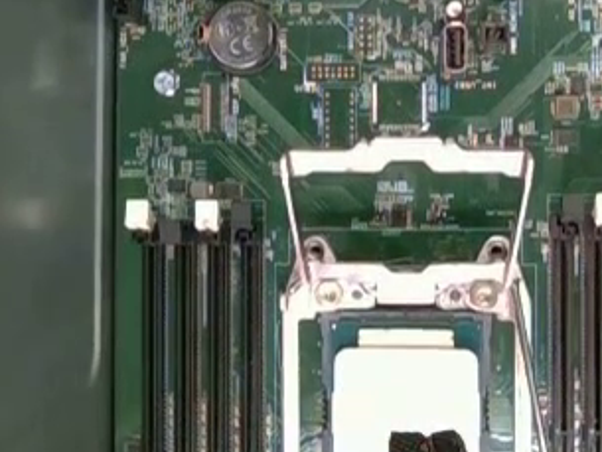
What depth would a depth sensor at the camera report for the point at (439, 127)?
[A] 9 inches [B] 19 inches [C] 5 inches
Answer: [A]
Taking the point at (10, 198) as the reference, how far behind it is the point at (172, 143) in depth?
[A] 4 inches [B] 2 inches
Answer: [B]
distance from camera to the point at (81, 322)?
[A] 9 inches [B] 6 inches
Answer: [A]
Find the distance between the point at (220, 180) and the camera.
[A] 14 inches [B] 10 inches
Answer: [B]
